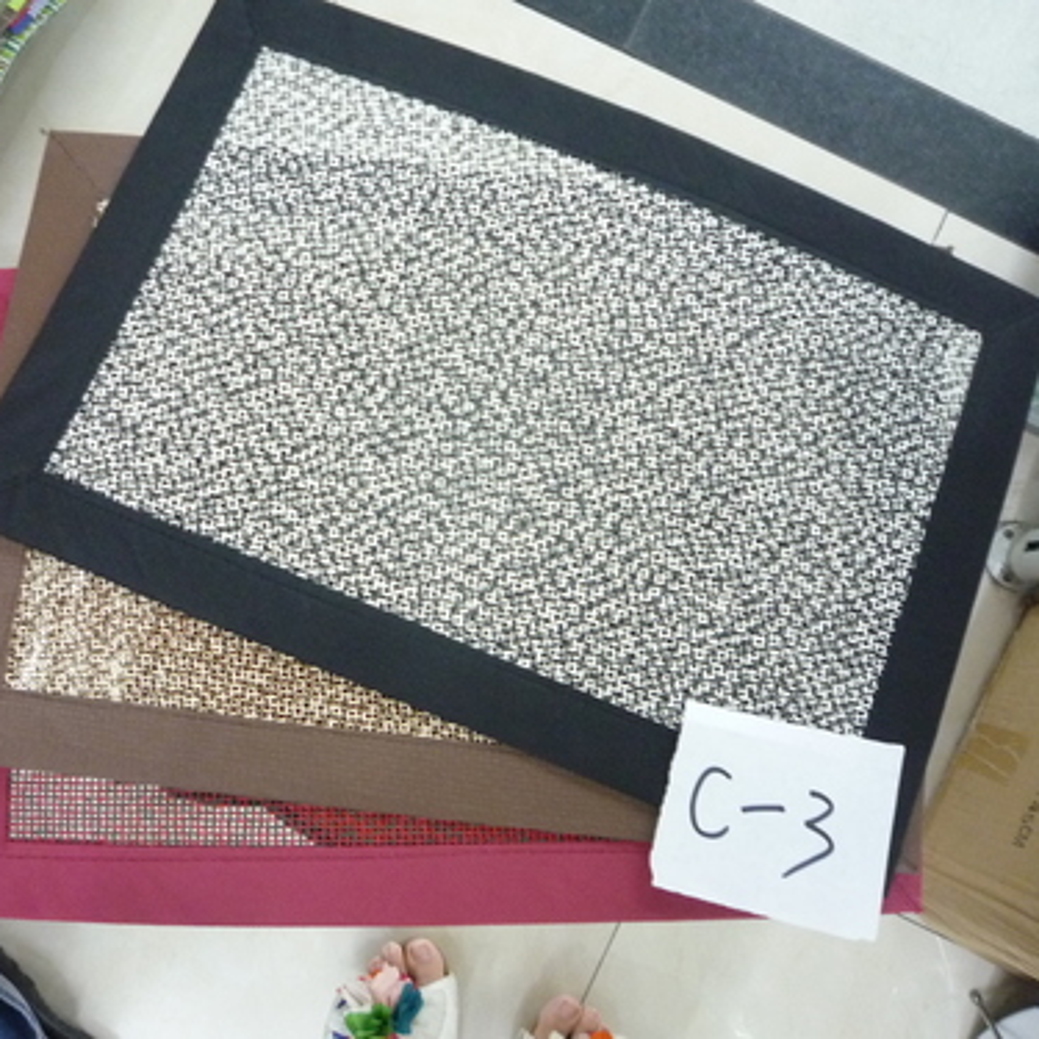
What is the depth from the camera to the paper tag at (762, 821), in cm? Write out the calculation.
Opposite edges: (662, 798), (890, 845)
True size parallel to the image plane ≈ 20.0 cm
Size in the image = √((890 − 662)² + (845 − 798)²) = 233 px
Focal length ≈ 1000 px
Depth = focal length × true size ÷ size in the image = 1000 × 20.0 ÷ 233 = 85.8 cm
